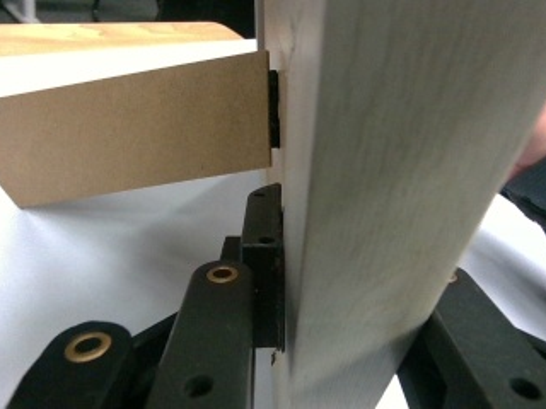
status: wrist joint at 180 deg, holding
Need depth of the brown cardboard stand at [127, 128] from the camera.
Around 17.6 cm.
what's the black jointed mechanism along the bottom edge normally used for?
Gripping and holding objects
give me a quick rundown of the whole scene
A pale wood-grain piece stands upright in the middle of the view, between black gripper parts with brass-coloured rings. A flat brown cardboard-like panel is on the left above a white surface. There's a light wooden edge at top left, a dark background behind it, and a bit of skin at the right edge.
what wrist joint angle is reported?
180 deg
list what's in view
Black gripper parts, pale wood-grain piece, brown panel, white surface, light wooden edge, bit of skin
